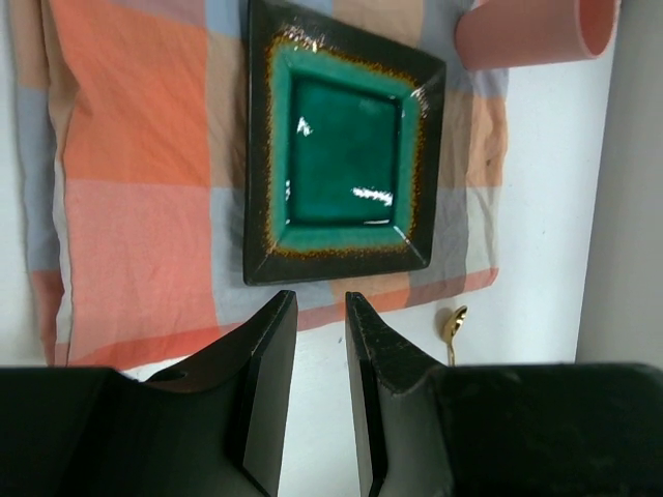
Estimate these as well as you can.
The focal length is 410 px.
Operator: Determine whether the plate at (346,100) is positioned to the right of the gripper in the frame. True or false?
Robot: true
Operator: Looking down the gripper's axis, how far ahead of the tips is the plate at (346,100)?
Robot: The plate at (346,100) is 23.7 centimeters ahead.
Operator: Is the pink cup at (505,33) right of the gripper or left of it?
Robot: Looks like right.
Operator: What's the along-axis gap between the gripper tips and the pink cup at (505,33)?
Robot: Roughly 32.2 centimeters.
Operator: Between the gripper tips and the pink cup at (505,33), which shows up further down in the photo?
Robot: In the photo, the gripper tips appear further down.
